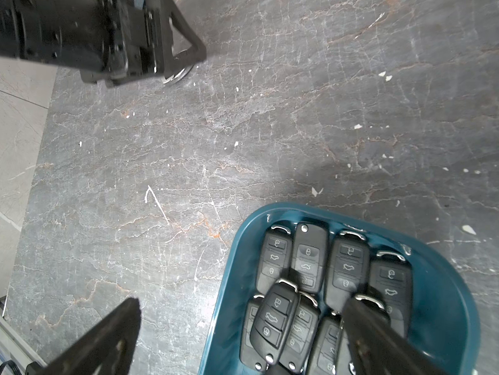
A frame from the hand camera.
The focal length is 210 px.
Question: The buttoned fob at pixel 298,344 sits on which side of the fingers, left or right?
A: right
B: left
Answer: A

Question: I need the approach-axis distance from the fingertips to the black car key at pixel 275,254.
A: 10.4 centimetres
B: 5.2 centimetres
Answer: A

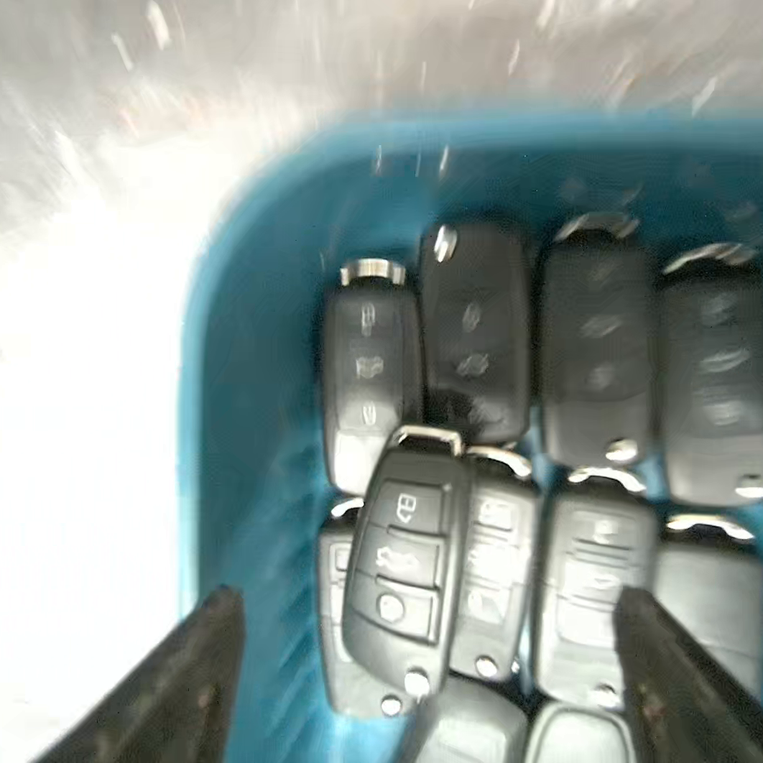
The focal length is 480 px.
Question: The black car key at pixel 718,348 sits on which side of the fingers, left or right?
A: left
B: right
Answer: B

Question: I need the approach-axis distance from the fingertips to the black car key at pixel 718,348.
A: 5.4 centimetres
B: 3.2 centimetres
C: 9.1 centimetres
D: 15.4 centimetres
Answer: A

